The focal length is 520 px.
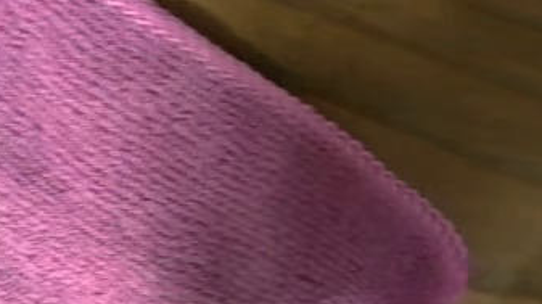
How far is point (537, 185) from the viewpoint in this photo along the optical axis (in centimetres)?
11.4

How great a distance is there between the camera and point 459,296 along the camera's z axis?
0.365ft

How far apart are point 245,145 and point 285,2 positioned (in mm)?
28

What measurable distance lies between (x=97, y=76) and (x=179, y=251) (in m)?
0.037

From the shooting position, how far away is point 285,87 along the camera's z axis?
0.340 ft

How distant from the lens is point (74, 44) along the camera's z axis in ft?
0.316

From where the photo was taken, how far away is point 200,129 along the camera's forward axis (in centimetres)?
10.1

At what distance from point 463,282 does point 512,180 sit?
24mm

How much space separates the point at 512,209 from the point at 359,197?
0.119 ft

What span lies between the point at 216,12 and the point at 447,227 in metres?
0.064

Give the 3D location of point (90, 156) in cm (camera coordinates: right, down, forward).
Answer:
(-3.5, 0.1, 9.9)

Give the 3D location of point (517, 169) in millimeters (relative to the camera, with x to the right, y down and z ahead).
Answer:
(53, 4, 113)

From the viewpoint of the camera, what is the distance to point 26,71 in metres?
0.096

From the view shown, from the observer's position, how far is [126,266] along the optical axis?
4.06 inches

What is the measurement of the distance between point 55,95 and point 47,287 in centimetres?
3.8

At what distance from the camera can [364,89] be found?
106mm

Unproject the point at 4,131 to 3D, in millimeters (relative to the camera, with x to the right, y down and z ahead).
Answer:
(-50, -4, 97)

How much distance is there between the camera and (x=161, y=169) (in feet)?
0.332
